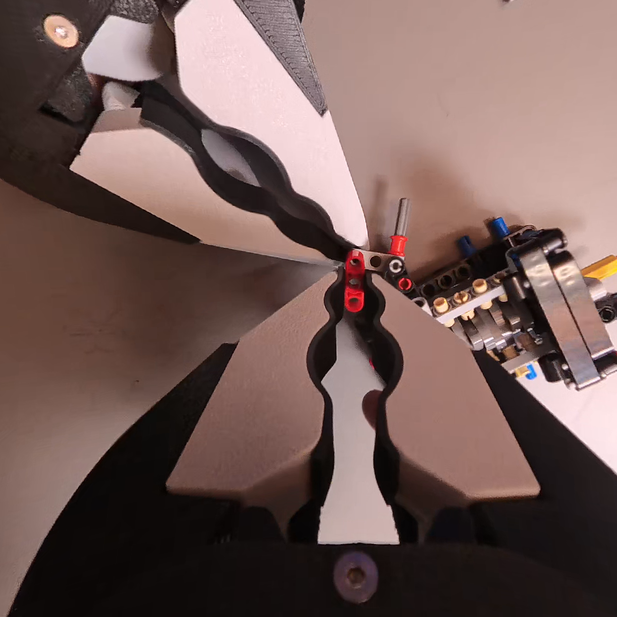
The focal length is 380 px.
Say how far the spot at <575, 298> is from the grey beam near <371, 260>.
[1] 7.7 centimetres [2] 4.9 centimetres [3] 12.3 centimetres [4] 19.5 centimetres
1
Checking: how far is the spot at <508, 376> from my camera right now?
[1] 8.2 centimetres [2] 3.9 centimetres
1
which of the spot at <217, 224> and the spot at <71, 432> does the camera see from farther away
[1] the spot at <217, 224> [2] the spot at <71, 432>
2
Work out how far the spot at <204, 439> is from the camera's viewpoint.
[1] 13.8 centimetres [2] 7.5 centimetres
2
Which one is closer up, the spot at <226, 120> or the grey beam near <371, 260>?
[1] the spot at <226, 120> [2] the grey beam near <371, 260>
1
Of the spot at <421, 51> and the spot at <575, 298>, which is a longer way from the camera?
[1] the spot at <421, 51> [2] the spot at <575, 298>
1
